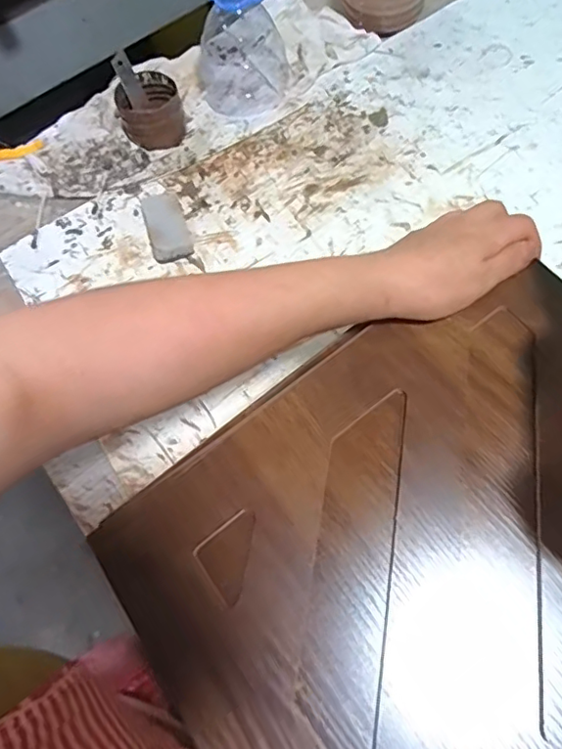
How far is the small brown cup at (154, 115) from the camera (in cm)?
60.4
